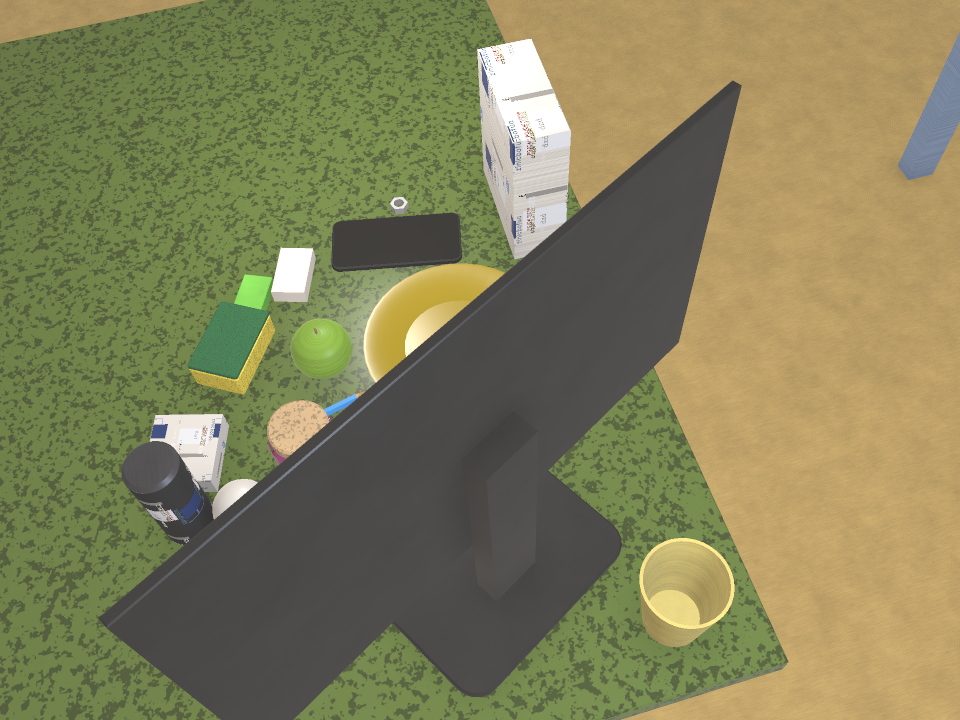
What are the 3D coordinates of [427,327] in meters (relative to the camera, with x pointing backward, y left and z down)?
(-1.089, 0.060, -0.037)

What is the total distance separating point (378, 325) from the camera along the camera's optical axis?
3.547ft

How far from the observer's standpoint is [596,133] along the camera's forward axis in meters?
2.330

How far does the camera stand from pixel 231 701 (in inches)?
25.40

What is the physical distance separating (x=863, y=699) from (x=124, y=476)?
1.302 metres

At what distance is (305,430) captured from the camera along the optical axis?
2.920 feet

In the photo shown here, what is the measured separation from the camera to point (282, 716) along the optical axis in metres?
0.737

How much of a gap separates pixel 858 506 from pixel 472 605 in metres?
1.131

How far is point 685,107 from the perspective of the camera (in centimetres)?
236.6

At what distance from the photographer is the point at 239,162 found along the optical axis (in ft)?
4.096

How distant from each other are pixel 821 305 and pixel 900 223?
0.311 metres

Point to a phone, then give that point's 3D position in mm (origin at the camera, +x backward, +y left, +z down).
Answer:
[396, 242], at (-1153, 102, -143)

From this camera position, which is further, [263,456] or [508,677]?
[263,456]

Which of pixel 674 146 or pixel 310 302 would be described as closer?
pixel 674 146

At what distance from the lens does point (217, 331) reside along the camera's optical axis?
1056mm

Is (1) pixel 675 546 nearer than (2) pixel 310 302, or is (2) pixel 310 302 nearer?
(1) pixel 675 546

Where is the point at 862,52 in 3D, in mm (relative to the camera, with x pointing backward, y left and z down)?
(-2447, -988, -795)

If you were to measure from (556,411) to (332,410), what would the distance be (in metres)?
0.330
